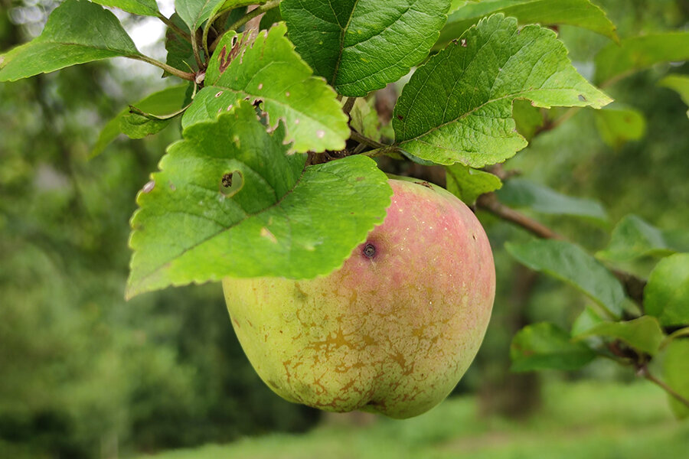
Operator: Tell me the actual length of the ripe apple near x=377, y=312.
Robot: about 73 mm
Operator: Quick one: depth of the ripe apple near x=377, y=312?
Robot: about 250 mm
Operator: Report the depth value at the green leaf near x=248, y=207.
Robot: about 223 mm
